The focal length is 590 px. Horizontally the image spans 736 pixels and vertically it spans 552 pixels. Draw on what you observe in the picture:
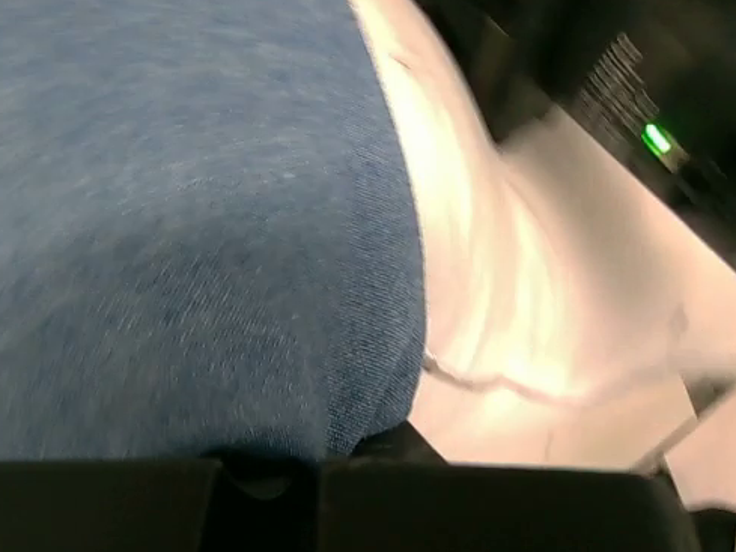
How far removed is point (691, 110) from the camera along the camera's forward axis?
13.5 centimetres

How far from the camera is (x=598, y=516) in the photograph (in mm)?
31

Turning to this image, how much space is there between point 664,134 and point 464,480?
0.135m

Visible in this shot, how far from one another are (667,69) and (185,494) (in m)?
0.142

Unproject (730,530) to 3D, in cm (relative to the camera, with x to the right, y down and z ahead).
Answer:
(28.3, 19.8, 44.9)

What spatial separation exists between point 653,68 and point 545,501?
13.4 cm

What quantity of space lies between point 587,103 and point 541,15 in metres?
0.025

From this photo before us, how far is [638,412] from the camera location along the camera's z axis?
24.58 inches

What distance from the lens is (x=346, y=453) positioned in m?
0.084

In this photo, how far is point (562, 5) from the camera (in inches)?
5.81

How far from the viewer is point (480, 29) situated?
17.1cm

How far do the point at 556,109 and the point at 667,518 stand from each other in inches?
6.82

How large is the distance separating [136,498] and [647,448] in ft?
2.246

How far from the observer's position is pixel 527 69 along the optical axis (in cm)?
15.9

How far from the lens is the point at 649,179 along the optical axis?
15.1 centimetres

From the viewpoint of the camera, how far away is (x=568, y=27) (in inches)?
5.87

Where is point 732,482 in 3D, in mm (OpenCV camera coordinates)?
(419, 237, 665)

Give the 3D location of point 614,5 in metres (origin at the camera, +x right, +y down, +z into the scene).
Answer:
(0.057, -0.063, 0.139)
